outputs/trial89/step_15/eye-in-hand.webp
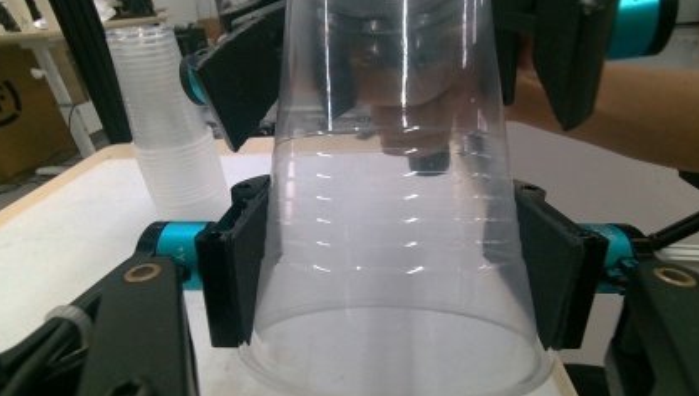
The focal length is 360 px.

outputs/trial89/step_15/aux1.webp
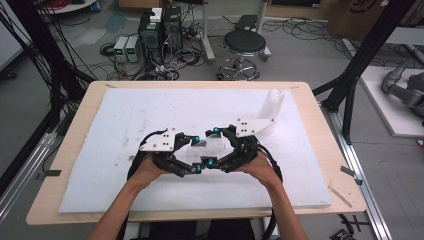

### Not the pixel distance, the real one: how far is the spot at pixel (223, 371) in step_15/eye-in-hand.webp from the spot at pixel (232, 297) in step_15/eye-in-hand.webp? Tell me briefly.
Looks like 18.0 cm.

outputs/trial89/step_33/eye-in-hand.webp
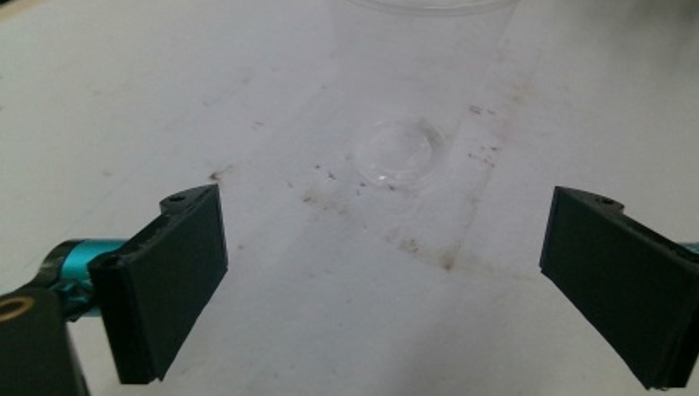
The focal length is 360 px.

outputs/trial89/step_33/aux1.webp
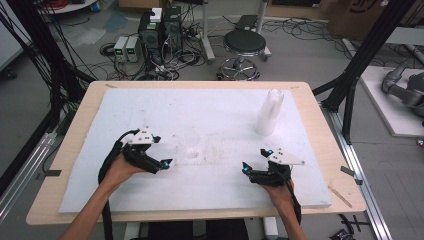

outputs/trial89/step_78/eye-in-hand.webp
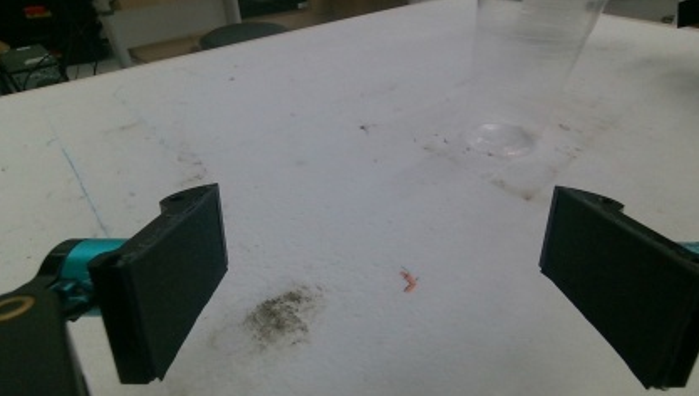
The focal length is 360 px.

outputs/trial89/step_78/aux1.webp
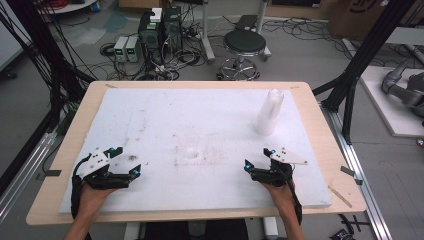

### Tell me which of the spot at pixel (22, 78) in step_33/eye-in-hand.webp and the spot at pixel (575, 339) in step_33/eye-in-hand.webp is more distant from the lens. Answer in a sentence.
The spot at pixel (22, 78) in step_33/eye-in-hand.webp is the more distant one.

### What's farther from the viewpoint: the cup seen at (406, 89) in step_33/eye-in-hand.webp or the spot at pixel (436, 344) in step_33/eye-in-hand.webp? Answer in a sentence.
The cup seen at (406, 89) in step_33/eye-in-hand.webp is the more distant one.

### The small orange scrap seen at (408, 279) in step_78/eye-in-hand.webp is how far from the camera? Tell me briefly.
About 15.7 cm from the camera.

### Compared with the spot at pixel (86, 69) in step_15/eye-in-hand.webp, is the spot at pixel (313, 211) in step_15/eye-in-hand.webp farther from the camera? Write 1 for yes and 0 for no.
0

